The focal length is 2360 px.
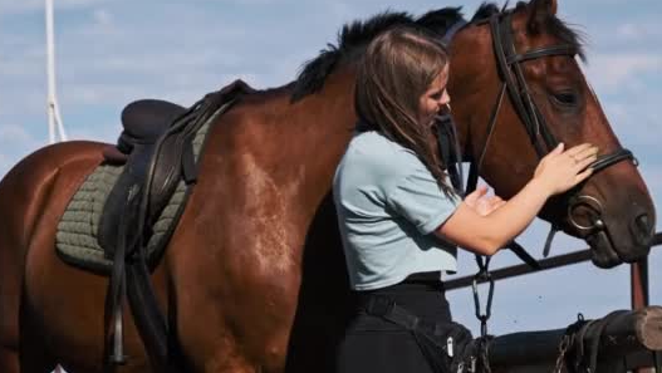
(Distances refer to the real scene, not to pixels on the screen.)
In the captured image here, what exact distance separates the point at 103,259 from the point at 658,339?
3.98m

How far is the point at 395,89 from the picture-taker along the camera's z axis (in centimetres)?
620

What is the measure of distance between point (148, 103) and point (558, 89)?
243cm

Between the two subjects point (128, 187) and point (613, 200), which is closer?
point (613, 200)

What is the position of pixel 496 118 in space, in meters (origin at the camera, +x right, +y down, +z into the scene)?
(0.59, -0.24, 8.45)

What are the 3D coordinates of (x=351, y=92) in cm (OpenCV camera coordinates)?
(8, -35, 883)

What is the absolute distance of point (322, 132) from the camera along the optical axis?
28.9ft

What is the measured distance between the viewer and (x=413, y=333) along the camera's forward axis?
20.3ft

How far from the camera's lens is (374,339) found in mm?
6190

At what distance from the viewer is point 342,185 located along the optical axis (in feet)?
20.8

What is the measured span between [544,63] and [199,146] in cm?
145

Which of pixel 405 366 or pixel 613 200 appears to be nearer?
pixel 405 366

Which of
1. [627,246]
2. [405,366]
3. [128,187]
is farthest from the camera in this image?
[128,187]

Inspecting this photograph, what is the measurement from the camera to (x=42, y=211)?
10760mm

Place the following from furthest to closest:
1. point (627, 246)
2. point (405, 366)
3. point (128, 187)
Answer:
point (128, 187)
point (627, 246)
point (405, 366)

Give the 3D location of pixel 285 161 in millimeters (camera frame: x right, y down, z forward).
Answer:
(-168, -93, 8794)

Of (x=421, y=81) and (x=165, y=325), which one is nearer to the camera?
(x=421, y=81)

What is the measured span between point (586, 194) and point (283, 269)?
3.85ft

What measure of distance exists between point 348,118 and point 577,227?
1.10 m

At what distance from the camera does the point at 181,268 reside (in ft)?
29.0

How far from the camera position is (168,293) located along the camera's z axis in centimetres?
902

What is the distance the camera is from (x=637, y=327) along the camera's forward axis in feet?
19.7

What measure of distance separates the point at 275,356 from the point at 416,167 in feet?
7.88
